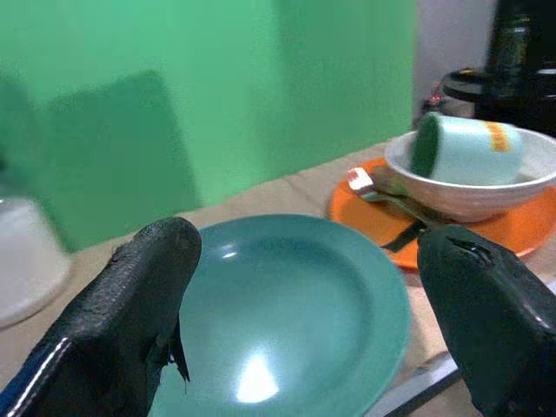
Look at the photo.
Which is closer to where the photo was taken from, the teal plate at (287, 303) or pixel (58, 228)? Tell me briefly.
The teal plate at (287, 303), by the look of it.
need distance pixel (43, 251) to the teal plate at (287, 303)
Give it in mm. Tell me briefly.
Just about 250 millimetres.
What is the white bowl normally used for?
It is normally used for holding or serving food.
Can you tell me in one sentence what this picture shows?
Two black gripper fingers reach toward a teal plate on a table, beside an orange plate stacked with a white bowl that has a light-blue mug lying in it, with a bright green panel behind.
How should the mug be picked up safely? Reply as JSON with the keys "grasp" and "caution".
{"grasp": "Grip the mug gently around its sides and lift it straight up out of the bowl", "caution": "It is lying on its side, so keep it from rolling or knocking the bowl"}
How far off is pixel (43, 251) from whoever took this picture? Give it in mm. Tell me briefly.
Approximately 353 millimetres.
Find the distance between pixel (329, 68) and the camera. Give it in mm. Tell me briefly.
Looks like 498 millimetres.
